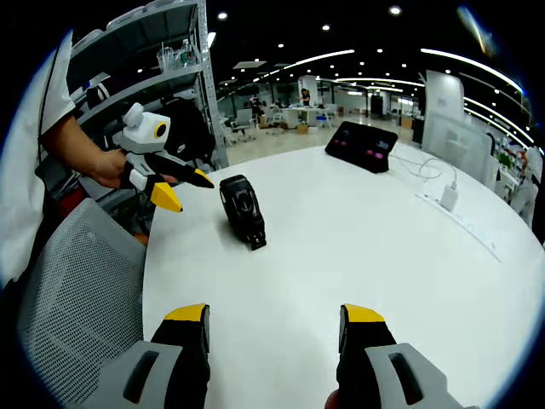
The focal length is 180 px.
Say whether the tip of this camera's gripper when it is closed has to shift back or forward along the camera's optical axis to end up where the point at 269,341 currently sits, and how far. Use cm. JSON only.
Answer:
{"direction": "forward", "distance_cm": 2.1}

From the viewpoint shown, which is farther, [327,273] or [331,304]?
[327,273]

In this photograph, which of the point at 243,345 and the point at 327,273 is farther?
the point at 327,273

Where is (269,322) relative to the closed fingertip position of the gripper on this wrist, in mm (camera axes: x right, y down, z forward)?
(-10, 47, 38)

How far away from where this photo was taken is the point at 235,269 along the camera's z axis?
222 millimetres

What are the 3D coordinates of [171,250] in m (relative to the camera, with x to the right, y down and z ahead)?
(-0.178, 0.057, 0.270)

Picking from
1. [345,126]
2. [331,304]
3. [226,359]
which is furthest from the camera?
[345,126]

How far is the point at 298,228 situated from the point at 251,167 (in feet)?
1.016

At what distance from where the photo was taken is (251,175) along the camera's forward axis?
0.463 metres

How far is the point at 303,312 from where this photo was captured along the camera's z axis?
17.0 cm

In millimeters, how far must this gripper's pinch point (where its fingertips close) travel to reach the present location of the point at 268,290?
74

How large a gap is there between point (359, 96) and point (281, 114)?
2.681m

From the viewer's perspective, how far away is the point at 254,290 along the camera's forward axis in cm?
19.6

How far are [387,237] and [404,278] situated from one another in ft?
0.248

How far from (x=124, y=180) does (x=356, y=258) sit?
0.368 metres

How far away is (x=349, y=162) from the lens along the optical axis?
49.1 centimetres

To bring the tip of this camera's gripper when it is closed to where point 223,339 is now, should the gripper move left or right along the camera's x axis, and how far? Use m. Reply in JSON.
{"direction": "left", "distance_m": 0.057}

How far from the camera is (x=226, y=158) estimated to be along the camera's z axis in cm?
101.1

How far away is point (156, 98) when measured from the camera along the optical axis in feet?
2.919

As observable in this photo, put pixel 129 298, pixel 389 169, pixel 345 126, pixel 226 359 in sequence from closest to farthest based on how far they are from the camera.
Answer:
pixel 226 359, pixel 129 298, pixel 389 169, pixel 345 126

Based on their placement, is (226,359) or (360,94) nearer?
(226,359)

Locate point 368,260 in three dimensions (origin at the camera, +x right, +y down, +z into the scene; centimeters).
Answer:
(12.3, 5.8, 21.2)

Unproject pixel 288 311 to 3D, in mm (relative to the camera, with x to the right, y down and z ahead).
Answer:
(14, 100, 172)

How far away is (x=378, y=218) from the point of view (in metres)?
0.273

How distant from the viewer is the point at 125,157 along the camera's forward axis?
186 millimetres

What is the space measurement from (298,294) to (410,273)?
0.154m

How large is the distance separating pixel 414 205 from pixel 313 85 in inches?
222.43
